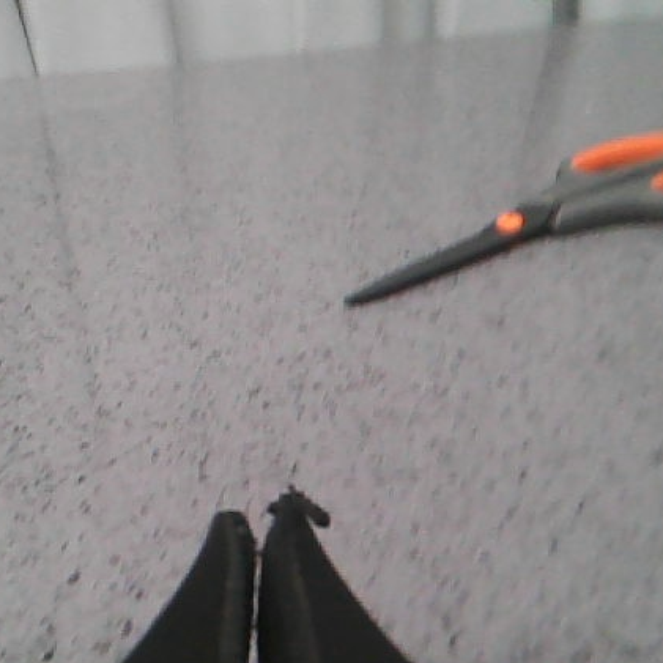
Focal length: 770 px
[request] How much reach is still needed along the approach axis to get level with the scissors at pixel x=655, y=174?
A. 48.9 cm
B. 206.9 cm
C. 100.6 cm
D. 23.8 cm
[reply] D
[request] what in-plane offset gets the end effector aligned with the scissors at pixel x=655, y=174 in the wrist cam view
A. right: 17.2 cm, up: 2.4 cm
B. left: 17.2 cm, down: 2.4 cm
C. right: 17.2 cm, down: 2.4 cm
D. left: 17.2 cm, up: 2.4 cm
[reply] A
